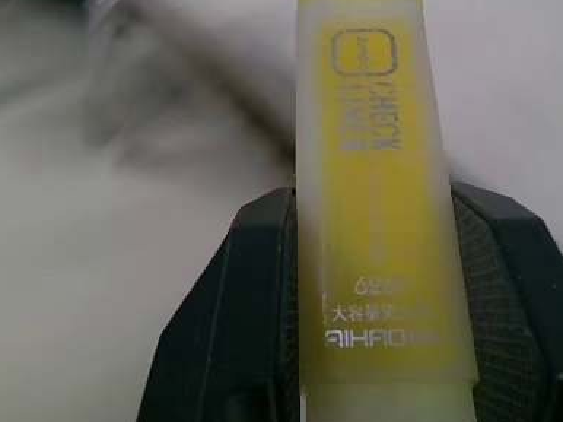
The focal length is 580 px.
[request] Checking: how far is the spot at (x=369, y=72) from my camera right now in cm? Answer in JSON.
[reply] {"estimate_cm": 9.8}
[request] I want the one farther from the camera, the spot at (x=165, y=338) or the spot at (x=152, y=164). Answer in JSON.
[reply] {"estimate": "spot at (x=152, y=164)"}
[request] Distance of the spot at (x=228, y=281) from the lens in cm? Answer in JSON.
[reply] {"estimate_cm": 7.0}
[request] If I drew a straight line from the spot at (x=228, y=281) to the spot at (x=371, y=301), how long would it be in cm? Answer in JSON.
[reply] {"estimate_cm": 2.1}
[request] Using depth, how far is the spot at (x=336, y=225) from the spot at (x=363, y=203) in cm? Answer in JSON.
[reply] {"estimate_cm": 0.5}
[request] Calculate the distance from the spot at (x=369, y=72) to the spot at (x=152, y=164). In cm, please. Answer in JSON.
[reply] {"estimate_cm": 16.0}
